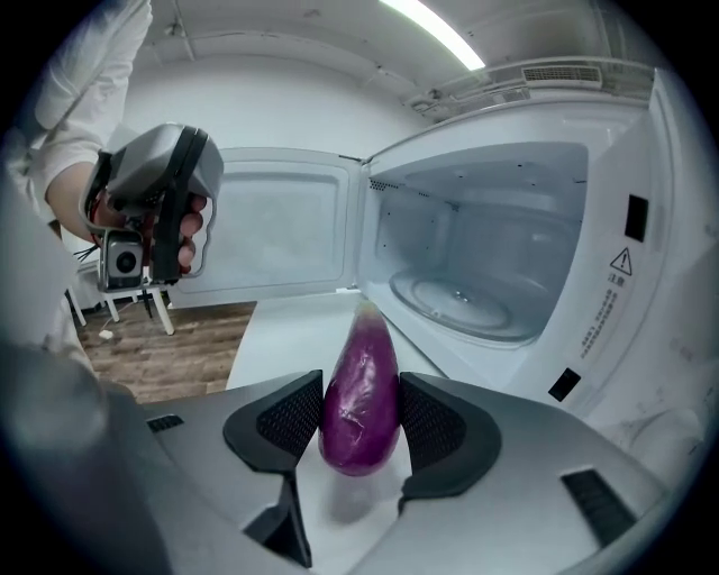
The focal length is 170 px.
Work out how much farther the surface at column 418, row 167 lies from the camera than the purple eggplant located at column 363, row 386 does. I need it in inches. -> approx. 3.9 in
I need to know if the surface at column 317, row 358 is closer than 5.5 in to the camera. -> no
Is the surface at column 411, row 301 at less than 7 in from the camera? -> no
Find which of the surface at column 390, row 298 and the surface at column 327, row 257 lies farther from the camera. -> the surface at column 327, row 257
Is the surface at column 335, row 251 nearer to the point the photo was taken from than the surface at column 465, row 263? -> yes
